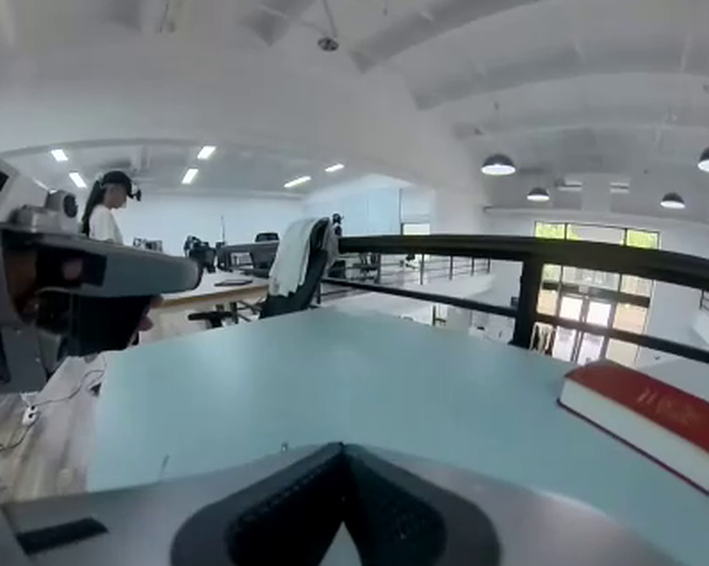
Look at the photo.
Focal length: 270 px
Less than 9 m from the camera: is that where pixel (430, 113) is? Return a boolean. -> True
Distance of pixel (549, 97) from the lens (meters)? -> 3.40
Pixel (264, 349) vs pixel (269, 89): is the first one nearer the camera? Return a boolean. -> True
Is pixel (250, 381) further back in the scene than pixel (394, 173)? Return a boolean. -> False
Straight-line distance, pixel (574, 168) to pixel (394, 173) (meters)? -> 3.86
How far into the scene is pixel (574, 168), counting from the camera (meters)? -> 4.53
